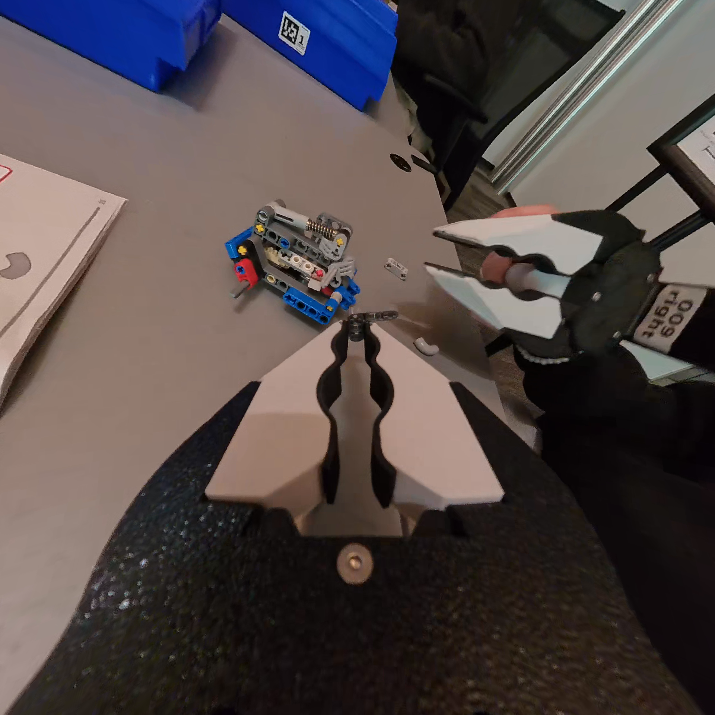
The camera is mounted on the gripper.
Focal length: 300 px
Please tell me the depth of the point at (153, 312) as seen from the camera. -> roughly 154 millimetres
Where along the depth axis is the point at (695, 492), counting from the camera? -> roughly 204 millimetres
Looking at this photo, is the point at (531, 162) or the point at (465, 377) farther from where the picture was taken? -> the point at (531, 162)
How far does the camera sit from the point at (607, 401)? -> roughly 262 millimetres
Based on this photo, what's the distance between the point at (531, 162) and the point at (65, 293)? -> roughly 4130 millimetres
